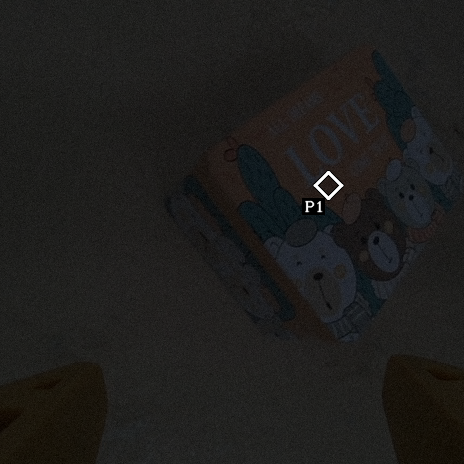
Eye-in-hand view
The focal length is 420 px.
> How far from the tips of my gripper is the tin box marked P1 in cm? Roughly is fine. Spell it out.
seventeen centimetres
